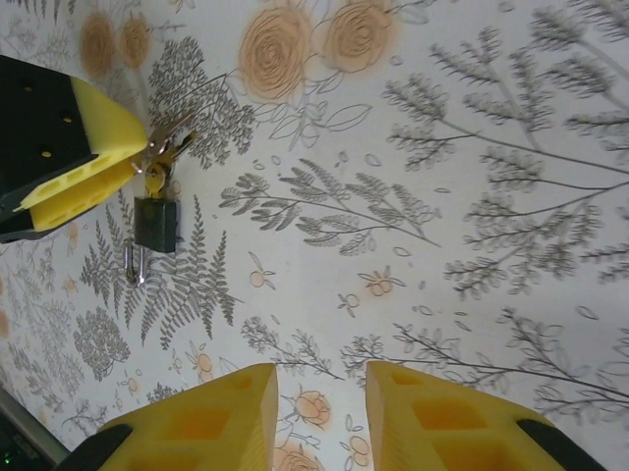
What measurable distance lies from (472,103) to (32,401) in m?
0.441

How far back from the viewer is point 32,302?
1.097 ft

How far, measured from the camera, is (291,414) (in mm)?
185

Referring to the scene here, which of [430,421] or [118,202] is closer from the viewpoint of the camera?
[430,421]

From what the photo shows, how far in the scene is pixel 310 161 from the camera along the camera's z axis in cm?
16.5

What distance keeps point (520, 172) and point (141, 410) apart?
0.402 ft

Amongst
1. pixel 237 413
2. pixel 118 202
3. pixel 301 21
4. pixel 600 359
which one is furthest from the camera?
pixel 118 202

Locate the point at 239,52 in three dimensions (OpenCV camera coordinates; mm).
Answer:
(-37, -86, 180)

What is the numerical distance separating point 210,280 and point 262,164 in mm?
71

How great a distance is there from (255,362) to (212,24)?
0.170m

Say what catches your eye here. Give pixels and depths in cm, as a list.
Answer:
- small dark padlock (155, 224): 20.9 cm

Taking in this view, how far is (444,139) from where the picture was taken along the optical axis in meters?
0.134

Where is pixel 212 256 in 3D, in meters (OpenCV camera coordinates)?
(-0.055, 0.011, 0.203)

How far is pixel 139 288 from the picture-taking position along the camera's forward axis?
0.244 m

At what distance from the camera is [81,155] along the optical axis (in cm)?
15.7

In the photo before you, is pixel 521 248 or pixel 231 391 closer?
pixel 231 391

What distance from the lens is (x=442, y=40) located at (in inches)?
5.15

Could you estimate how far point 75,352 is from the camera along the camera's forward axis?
30.0 centimetres
